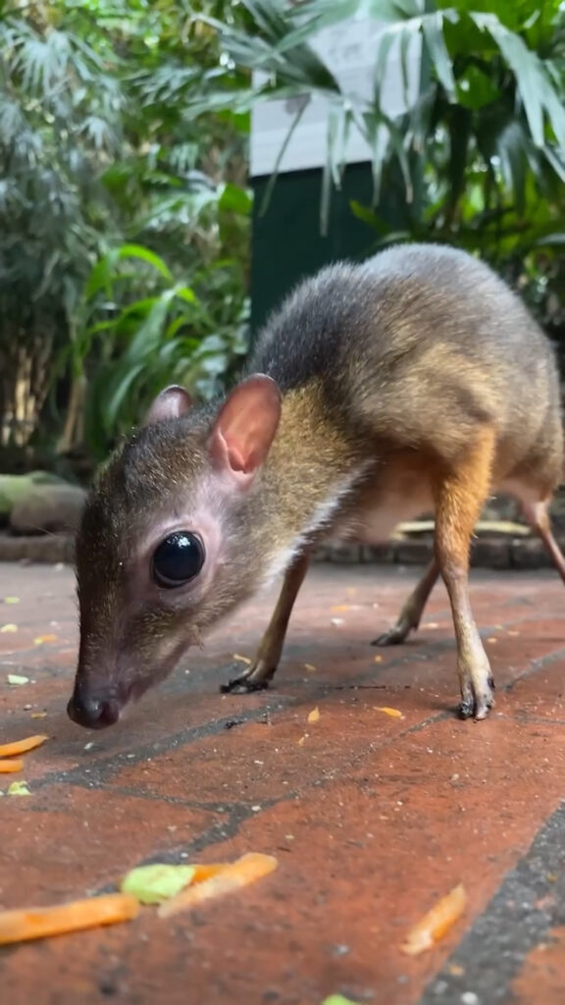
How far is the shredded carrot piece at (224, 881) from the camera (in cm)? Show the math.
Opposite edges: (157, 909), (276, 861)
Physical size ≈ 2.3 cm
Size in the image = √((276 - 157)² + (909 - 861)²) = 128 px
Focal length ≈ 880 px
Depth = focal length × physical size / size in the image = 880 × 2.3 / 128 = 15.8 cm
